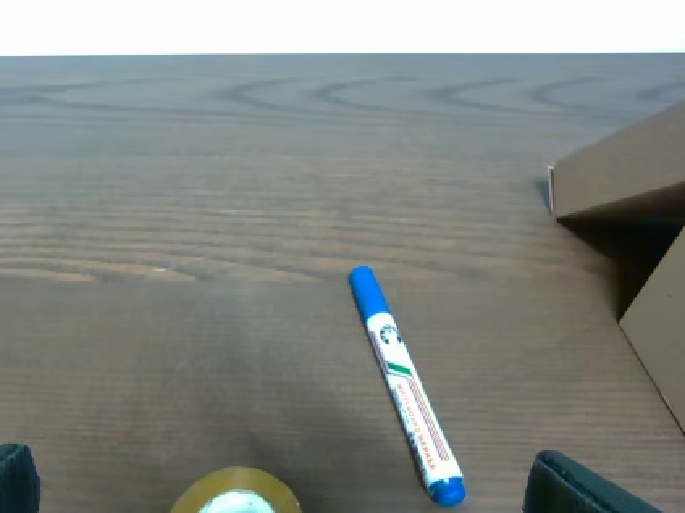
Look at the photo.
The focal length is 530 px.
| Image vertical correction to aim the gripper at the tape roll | down |
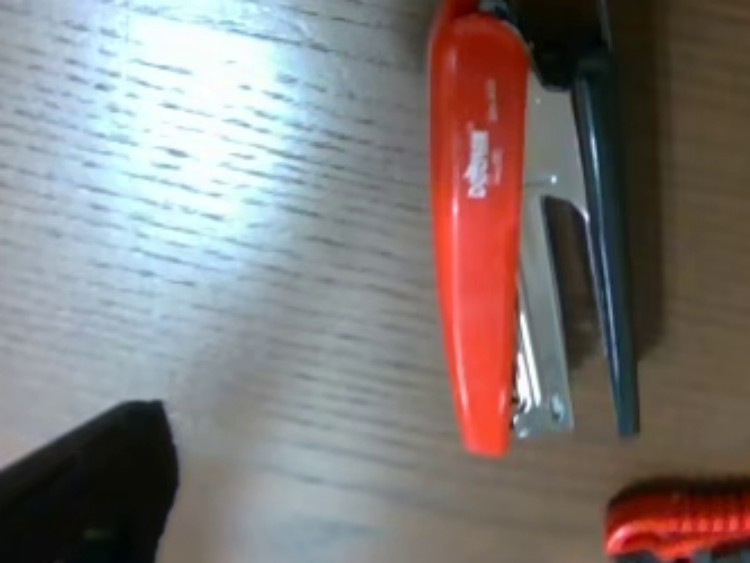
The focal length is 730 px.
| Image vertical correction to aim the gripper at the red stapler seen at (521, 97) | up |
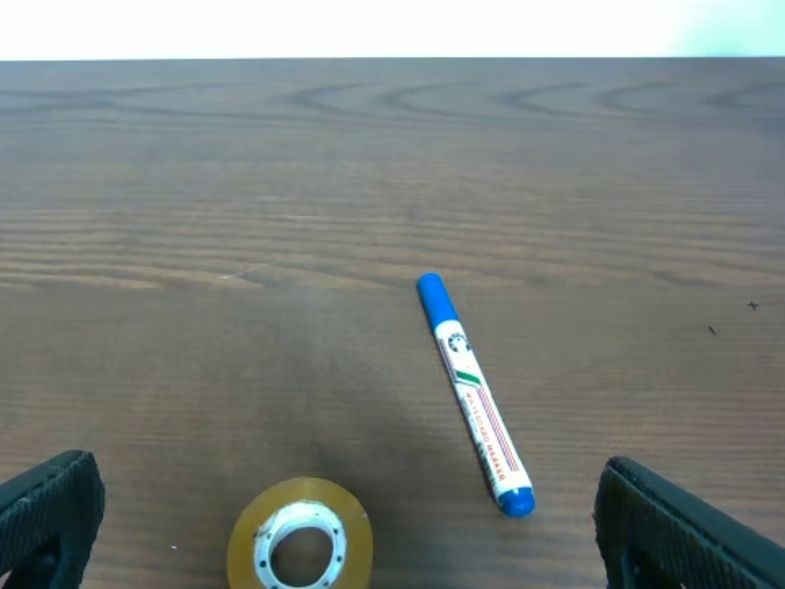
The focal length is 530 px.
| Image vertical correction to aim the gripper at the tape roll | down |
